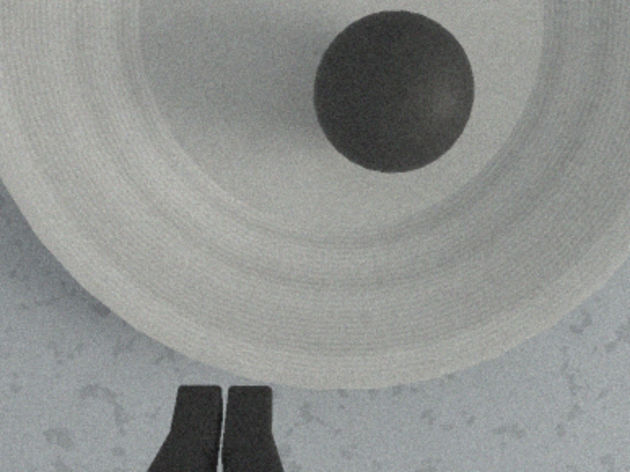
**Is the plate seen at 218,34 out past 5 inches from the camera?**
Yes

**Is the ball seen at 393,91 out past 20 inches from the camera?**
No

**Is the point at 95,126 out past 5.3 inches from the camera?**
Yes

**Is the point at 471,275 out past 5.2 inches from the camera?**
Yes

